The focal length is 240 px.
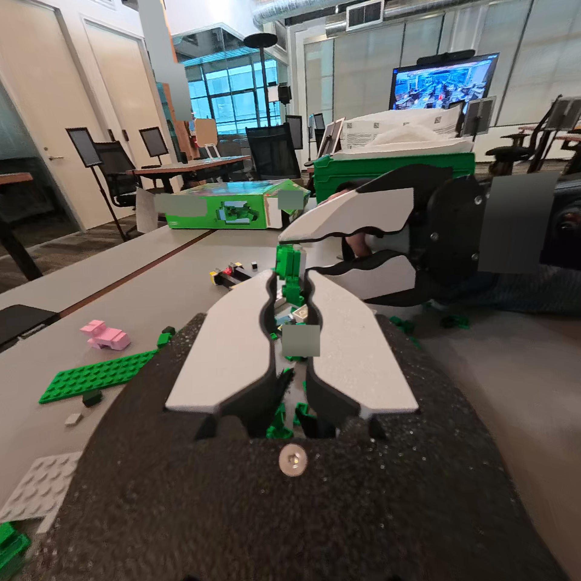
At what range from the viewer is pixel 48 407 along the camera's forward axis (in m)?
0.198

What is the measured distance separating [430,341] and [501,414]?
73 mm

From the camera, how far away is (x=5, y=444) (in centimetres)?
17.4

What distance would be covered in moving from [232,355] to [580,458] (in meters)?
0.211

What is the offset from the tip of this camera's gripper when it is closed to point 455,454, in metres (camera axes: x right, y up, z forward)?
(0.036, -0.046, -0.089)

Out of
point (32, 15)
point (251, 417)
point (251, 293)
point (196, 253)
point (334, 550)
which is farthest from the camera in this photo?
point (32, 15)

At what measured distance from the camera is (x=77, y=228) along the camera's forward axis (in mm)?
3380

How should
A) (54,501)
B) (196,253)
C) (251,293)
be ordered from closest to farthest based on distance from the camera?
(251,293) → (54,501) → (196,253)

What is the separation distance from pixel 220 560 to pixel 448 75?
21.351 ft

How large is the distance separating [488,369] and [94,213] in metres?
4.587

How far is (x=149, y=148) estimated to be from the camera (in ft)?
10.261

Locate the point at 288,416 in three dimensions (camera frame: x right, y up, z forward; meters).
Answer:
(-0.002, -0.091, 0.176)

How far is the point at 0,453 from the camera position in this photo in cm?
16.9

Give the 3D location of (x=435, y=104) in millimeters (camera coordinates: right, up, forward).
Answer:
(2792, 3577, 4681)

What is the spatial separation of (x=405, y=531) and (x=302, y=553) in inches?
0.69

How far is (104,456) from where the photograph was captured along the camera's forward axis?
5.3cm

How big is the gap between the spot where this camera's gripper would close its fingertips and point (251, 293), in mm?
43

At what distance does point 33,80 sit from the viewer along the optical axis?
2.766 meters

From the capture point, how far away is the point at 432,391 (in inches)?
2.65

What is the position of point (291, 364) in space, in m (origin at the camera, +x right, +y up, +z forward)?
(0.001, -0.066, 0.218)

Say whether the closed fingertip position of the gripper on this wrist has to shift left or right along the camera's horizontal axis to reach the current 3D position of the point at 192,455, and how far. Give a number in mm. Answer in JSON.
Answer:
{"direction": "left", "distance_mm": 20}

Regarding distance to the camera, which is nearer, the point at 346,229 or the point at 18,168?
the point at 346,229

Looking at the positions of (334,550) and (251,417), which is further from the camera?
(251,417)

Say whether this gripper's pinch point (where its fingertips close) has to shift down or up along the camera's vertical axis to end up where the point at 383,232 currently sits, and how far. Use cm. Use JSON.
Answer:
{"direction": "up", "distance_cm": 2.9}

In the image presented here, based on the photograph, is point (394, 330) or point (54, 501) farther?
point (54, 501)

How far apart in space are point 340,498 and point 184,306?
0.993 ft

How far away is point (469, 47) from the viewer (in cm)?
471.7
